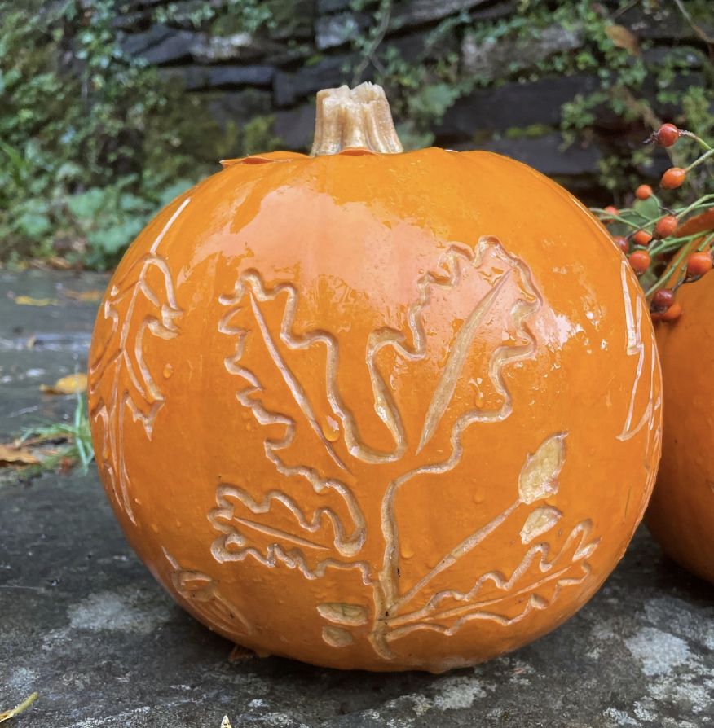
[INFO] the pumpkin at x=378, y=397-the pumpkin stem at x=354, y=121 closer to camera: The pumpkin
[INFO] distance between the pumpkin at x=378, y=397 and the pumpkin stem at x=354, y=121: 13.8 centimeters
[INFO] point x=423, y=304 observed depth: 42.5 centimeters
